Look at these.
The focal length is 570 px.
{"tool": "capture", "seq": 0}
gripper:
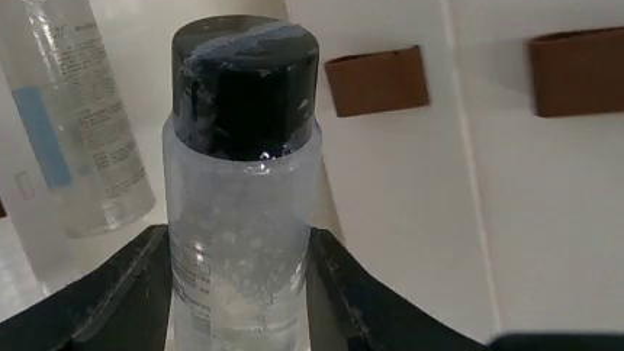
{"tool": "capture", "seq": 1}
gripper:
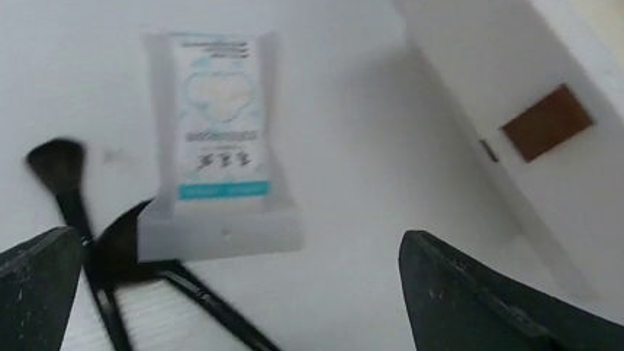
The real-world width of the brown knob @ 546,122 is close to 1.9 centimeters.
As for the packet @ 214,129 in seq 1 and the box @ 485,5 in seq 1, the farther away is the packet.
